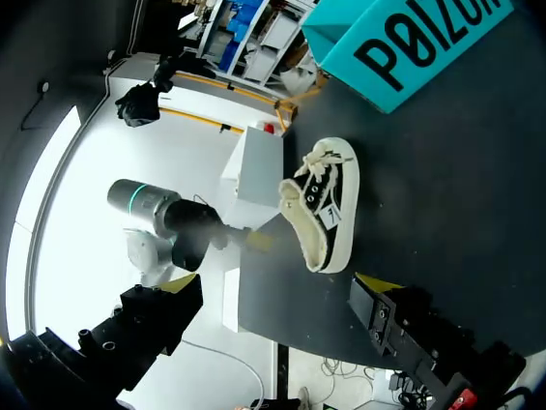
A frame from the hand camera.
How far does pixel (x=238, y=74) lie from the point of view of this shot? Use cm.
215.5 centimetres
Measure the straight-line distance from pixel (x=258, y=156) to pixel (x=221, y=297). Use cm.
136.3 centimetres
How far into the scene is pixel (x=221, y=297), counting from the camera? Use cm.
155.5 centimetres
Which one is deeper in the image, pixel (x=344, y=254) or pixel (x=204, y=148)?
pixel (x=204, y=148)
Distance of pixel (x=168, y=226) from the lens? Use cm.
32.7 centimetres
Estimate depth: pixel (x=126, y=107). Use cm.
119.2 centimetres
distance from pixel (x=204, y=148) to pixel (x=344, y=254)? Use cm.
198.6 centimetres
